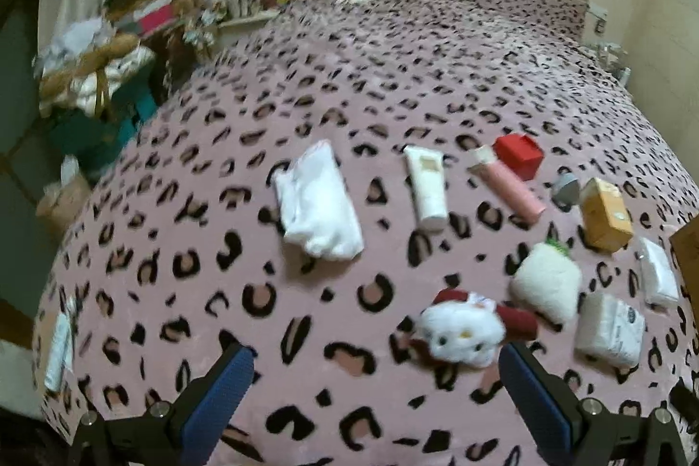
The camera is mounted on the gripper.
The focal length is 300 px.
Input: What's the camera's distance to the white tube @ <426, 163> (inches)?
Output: Around 12.0 in
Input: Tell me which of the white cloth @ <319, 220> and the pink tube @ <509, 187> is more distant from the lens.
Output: The pink tube
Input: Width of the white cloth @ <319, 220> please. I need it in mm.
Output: Around 62 mm
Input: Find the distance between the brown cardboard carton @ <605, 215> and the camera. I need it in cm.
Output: Around 26.0 cm
